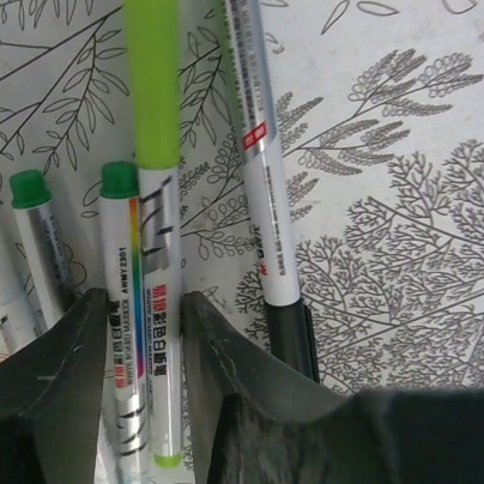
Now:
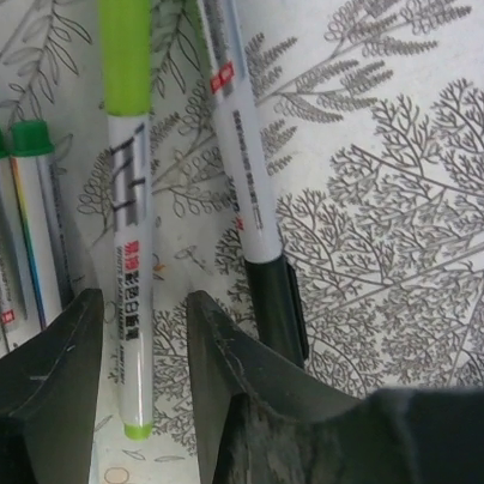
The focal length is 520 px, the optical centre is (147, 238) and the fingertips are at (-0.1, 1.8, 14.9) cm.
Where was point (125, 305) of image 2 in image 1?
[153, 343]
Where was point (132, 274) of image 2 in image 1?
[160, 315]
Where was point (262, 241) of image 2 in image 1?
[284, 286]
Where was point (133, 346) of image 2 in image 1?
[162, 382]
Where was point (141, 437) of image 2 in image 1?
[170, 466]
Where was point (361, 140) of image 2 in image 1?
[377, 192]
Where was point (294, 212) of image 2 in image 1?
[311, 257]
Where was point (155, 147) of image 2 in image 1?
[184, 194]
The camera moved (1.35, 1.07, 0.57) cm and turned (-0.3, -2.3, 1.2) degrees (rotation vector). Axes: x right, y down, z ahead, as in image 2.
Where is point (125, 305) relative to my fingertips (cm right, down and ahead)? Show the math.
In image 1: (153, 343)
Lens distortion: small
Without the rotation = (153, 343) rotated by (0.3, 2.3, -1.2) degrees = (176, 340)
Parallax in x = 176 - 125 = 51 px
Pixels from centre = 176 - 147 = 29 px
Depth = (focal length × move right - pixels from centre × move ahead) / parallax = (520 × 1.35 - 29 × 0.57) / 51 = (702 - 16.53) / 51 = 685.47 / 51 = 13.4 cm
Right of the camera = (x - centre x) × depth / focal length = (125 - 147) × 13.4 / 520 = -0.6 cm
Down from the camera = (y - centre y) × depth / focal length = (305 - 238) × 13.4 / 520 = 1.7 cm
From the fingertips = (right, down, depth) - fingertips = (-0.6, 1.7, 13.4) - (-0.1, 1.8, 14.9) = (-0.5, -0.1, -1.5) cm
Would closing now pinch that exact spot? maybe
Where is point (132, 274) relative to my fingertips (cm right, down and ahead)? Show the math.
In image 1: (160, 315)
Lens distortion: small
Without the rotation = (160, 315) rotated by (0.3, 2.3, -1.2) degrees = (182, 312)
Parallax in x = 182 - 132 = 50 px
Pixels from centre = 182 - 147 = 35 px
Depth = (focal length × move right - pixels from centre × move ahead) / parallax = (520 × 1.35 - 35 × 0.57) / 50 = (702 - 19.95) / 50 = 682.05 / 50 = 13.6 cm
Right of the camera = (x - centre x) × depth / focal length = (132 - 147) × 13.6 / 520 = -0.4 cm
Down from the camera = (y - centre y) × depth / focal length = (274 - 238) × 13.6 / 520 = 0.9 cm
From the fingertips = (right, down, depth) - fingertips = (-0.4, 0.9, 13.6) - (-0.1, 1.8, 14.9) = (-0.3, -0.9, -1.3) cm
Would closing now pinch that exact spot? maybe
